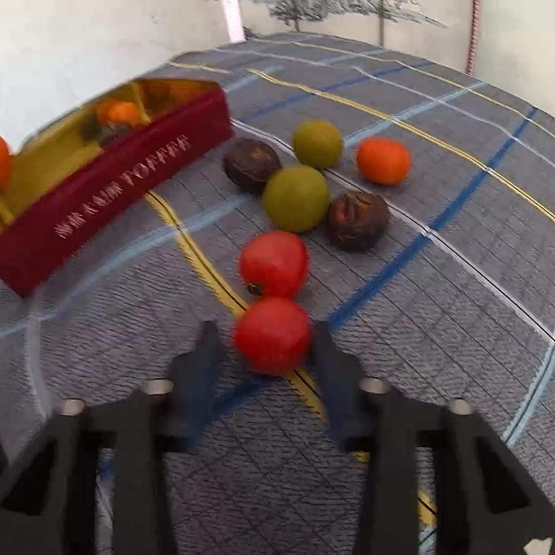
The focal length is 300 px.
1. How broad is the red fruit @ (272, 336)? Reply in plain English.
I'd estimate 2.8cm.
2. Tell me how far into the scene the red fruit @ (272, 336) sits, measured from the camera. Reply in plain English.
10.3cm, roughly.
